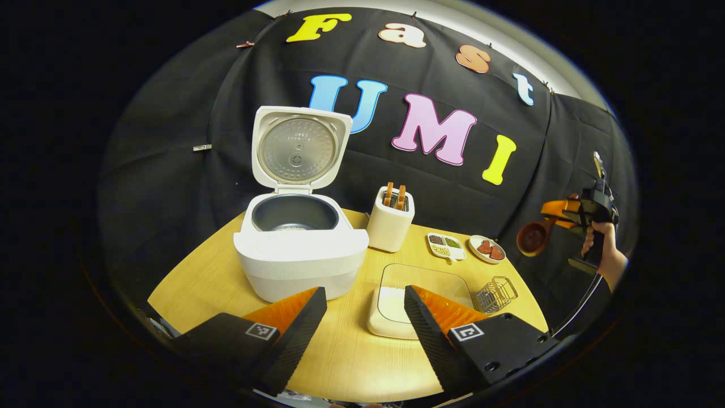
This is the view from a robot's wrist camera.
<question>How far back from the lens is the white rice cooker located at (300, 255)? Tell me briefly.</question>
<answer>Roughly 0.235 meters from the viewpoint.</answer>
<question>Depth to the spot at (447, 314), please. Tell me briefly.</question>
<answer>I'd estimate 0.089 meters.</answer>
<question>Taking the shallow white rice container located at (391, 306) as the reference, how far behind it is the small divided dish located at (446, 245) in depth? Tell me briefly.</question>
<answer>Estimated 0.296 meters.</answer>
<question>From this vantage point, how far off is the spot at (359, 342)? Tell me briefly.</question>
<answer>It's 0.260 meters away.</answer>
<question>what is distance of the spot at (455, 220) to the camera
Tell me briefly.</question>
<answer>Around 0.849 meters.</answer>
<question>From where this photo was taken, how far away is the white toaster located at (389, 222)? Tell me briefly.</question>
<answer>I'd say 0.518 meters.</answer>
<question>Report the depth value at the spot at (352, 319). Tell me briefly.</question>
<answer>Roughly 0.313 meters from the viewpoint.</answer>
